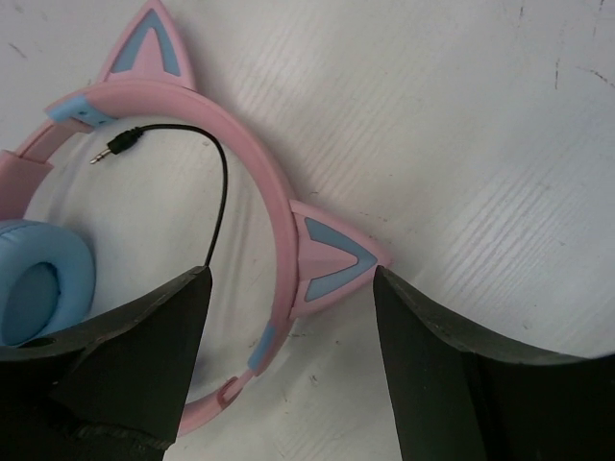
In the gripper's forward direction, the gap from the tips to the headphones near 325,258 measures 22 millimeters.
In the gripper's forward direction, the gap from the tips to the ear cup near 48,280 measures 31 millimeters.
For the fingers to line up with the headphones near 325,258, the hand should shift 14 millimeters to the right.
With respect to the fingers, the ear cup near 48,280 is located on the left.
